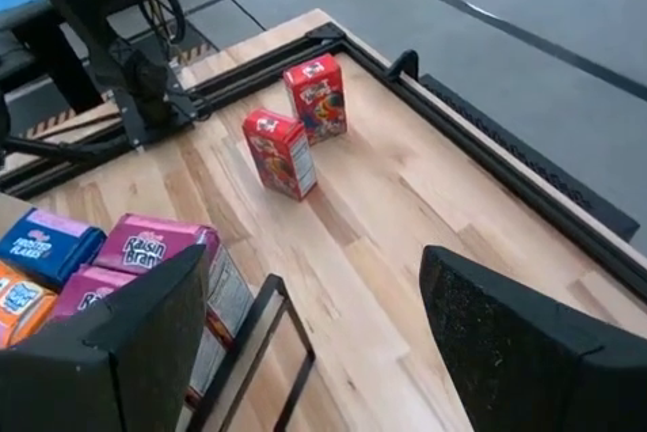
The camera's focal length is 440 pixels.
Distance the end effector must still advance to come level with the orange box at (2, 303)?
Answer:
Something like 5.0in.
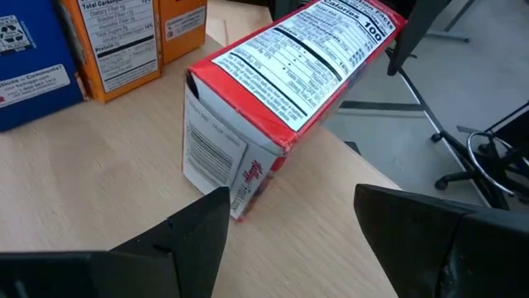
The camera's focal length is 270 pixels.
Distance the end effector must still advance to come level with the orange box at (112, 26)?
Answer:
Something like 2.1in.
